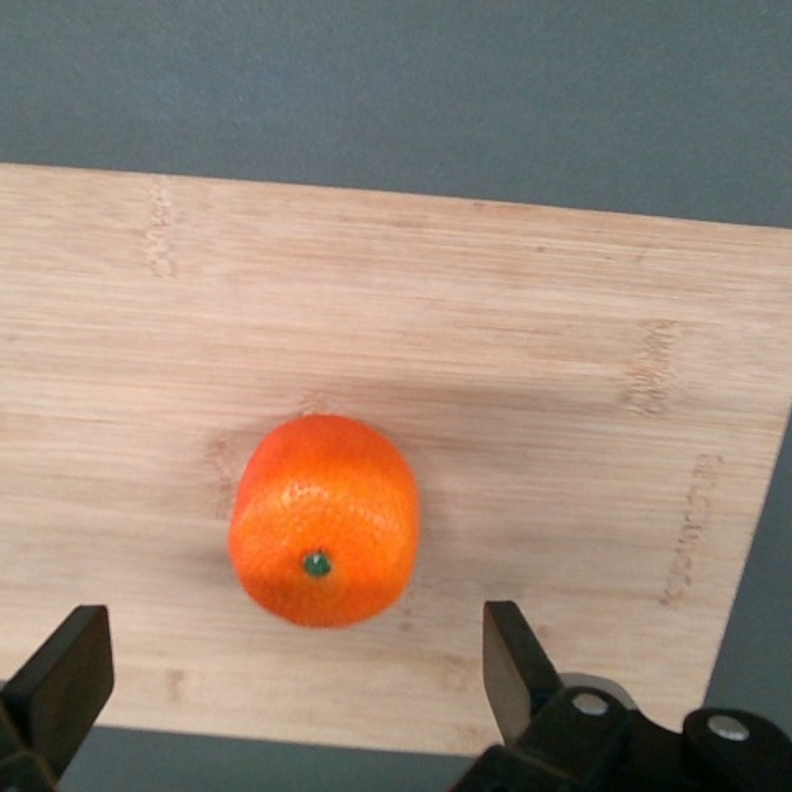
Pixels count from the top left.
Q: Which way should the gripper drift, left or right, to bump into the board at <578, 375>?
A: Right.
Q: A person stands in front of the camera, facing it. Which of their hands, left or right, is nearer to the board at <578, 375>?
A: Left.
